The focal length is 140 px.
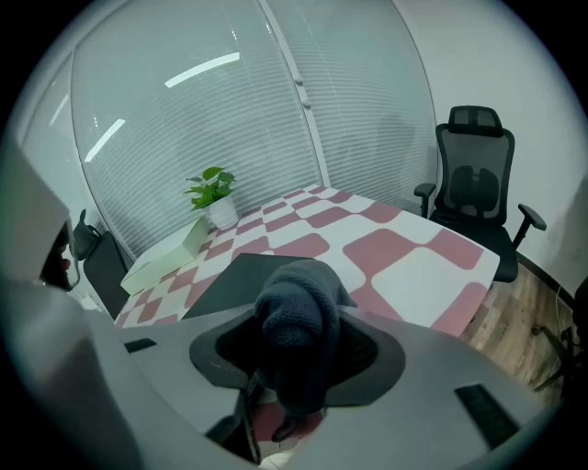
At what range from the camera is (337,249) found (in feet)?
0.63

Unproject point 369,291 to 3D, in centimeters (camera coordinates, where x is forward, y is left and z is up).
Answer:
(12.2, -7.3, -5.6)

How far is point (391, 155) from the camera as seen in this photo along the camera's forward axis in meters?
0.65

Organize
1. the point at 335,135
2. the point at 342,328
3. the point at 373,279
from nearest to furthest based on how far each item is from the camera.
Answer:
1. the point at 342,328
2. the point at 373,279
3. the point at 335,135

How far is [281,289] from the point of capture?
7.9 cm

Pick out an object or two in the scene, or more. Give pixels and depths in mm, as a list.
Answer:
- cloth [296, 322]: 67 mm
- notebook [220, 285]: 181 mm

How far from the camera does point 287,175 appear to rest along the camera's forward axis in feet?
1.88

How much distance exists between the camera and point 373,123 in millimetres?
548

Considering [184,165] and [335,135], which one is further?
[335,135]

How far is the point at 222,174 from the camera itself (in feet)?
1.37

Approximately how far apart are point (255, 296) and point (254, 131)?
0.58m

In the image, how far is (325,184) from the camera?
2.003 ft

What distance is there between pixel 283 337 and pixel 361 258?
132mm

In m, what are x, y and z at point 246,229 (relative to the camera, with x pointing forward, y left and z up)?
(0.378, 0.139, 0.017)

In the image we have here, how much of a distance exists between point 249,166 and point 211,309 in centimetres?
53.0

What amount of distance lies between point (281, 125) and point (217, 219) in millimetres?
447

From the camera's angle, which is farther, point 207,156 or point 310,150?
point 310,150

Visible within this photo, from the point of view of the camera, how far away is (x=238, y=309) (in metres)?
0.09
